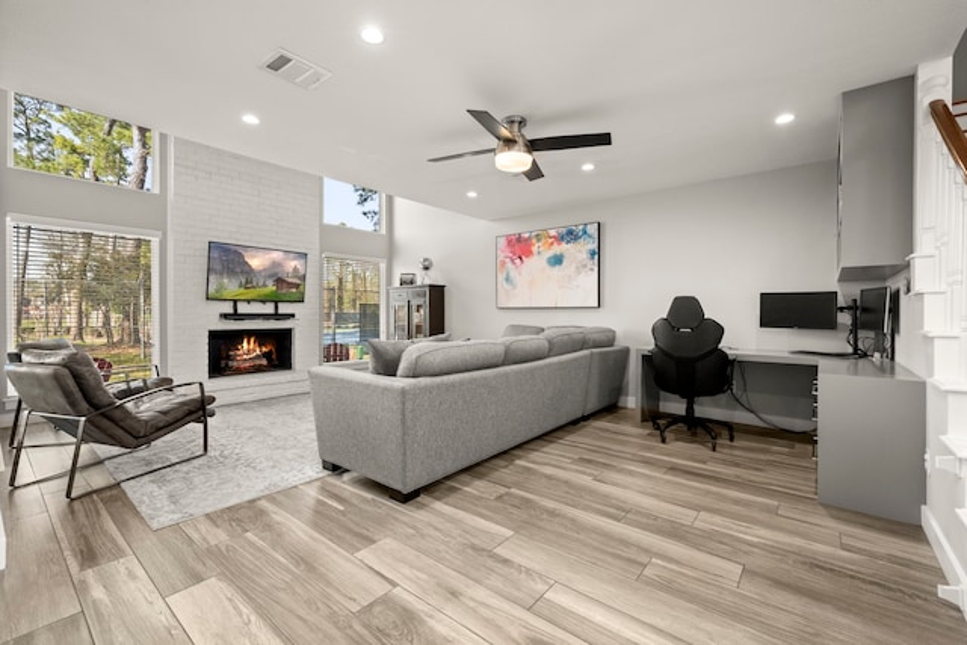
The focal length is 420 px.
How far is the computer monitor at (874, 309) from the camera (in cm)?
303.1
